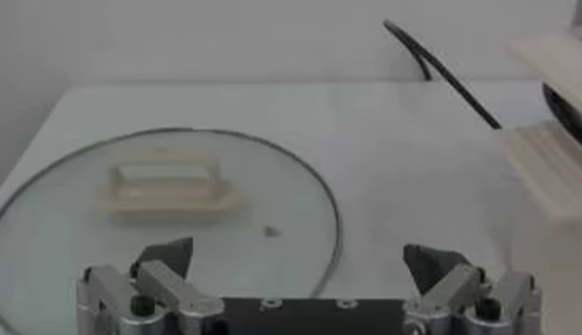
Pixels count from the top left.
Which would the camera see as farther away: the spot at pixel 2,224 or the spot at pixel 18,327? The spot at pixel 2,224.
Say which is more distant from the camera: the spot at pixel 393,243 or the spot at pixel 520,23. The spot at pixel 520,23.
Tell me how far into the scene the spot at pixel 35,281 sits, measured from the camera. Approx. 37.7 centimeters.
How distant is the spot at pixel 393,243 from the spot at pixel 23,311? Approx. 27.9 centimeters.
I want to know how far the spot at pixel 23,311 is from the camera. Approx. 35.7 centimeters.
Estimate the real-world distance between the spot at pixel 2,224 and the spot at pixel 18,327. Approx. 11.5 centimeters.
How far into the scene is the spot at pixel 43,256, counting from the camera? Approx. 39.7 centimeters.
